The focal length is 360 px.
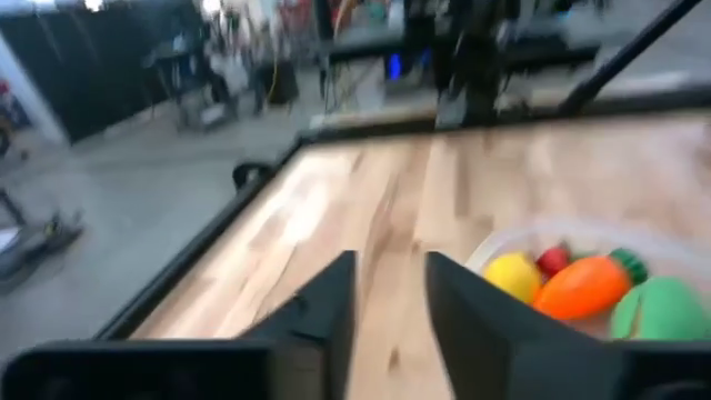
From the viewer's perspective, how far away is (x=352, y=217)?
1.616 ft

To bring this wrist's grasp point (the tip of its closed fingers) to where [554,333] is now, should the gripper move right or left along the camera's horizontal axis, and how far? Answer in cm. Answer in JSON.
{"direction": "right", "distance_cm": 2.3}

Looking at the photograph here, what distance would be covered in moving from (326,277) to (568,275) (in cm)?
26.7

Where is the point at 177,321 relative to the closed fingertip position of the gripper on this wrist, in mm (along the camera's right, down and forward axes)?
(-201, 105, 266)

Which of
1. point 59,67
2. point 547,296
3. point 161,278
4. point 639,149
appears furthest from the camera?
point 59,67

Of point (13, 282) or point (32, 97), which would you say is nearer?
point (13, 282)

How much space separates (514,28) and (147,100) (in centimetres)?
462.1

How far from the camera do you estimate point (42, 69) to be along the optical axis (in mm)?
3665

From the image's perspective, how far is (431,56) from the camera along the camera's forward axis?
481 mm

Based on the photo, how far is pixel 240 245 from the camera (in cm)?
48.3

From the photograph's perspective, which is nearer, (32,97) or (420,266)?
(420,266)

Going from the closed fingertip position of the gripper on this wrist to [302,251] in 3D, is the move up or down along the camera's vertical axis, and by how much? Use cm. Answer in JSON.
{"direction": "down", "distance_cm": 4.0}

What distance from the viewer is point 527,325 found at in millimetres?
63

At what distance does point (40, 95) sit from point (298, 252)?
188.65 inches

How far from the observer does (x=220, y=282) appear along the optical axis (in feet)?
1.377

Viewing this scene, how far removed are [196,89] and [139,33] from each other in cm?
81.3

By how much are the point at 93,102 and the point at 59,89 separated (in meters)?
0.309

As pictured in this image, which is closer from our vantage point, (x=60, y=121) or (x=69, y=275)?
(x=69, y=275)

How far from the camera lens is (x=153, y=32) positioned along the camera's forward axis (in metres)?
3.877

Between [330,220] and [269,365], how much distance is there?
46.0 centimetres

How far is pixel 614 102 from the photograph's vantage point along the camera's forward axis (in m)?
0.606

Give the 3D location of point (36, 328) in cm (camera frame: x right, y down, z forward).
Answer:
(-159.2, 61.7, 175.8)

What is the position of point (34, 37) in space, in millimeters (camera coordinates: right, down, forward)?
(-3220, -1653, 3548)

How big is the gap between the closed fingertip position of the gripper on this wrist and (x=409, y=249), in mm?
305

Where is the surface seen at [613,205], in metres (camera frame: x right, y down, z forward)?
(0.293, 0.002, 0.410)

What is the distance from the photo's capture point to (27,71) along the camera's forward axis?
142.96 inches

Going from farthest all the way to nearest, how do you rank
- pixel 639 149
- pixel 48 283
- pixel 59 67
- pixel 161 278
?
pixel 59 67, pixel 48 283, pixel 639 149, pixel 161 278
